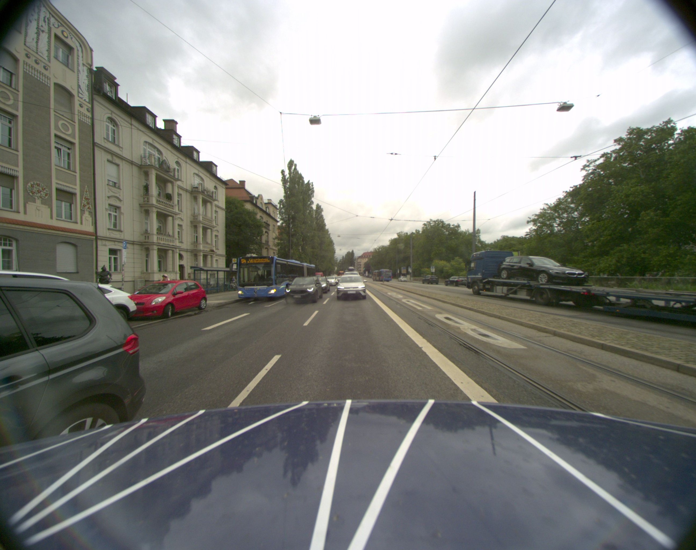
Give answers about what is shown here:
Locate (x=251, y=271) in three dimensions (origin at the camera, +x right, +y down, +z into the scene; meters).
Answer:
(-6.22, -0.37, 15.54)

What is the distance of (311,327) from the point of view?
7762mm

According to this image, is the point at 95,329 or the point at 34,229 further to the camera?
the point at 34,229

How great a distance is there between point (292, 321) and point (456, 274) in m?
41.2

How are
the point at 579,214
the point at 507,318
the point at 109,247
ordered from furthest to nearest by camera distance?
1. the point at 579,214
2. the point at 109,247
3. the point at 507,318

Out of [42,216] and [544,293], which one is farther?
[42,216]

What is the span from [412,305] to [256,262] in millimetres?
9939

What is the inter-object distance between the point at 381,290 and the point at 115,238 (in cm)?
2399

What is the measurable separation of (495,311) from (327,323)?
21.6 ft

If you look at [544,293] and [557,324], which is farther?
[544,293]

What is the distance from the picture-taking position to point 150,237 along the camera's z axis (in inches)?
939

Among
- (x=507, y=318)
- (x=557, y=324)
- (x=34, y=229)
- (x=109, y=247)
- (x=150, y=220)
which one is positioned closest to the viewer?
(x=557, y=324)

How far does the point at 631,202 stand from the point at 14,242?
2487 inches

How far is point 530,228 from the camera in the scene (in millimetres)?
56077

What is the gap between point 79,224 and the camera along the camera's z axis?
60.6 feet

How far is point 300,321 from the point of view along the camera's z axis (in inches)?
354

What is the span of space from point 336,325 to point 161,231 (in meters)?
28.3

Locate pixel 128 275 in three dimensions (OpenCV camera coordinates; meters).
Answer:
(-20.41, -0.18, 22.57)

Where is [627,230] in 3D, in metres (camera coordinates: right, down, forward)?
(47.20, -7.99, 41.53)

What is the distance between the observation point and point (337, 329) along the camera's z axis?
7.35m

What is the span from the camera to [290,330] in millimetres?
7530

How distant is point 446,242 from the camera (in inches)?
3094

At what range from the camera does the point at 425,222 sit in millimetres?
76061
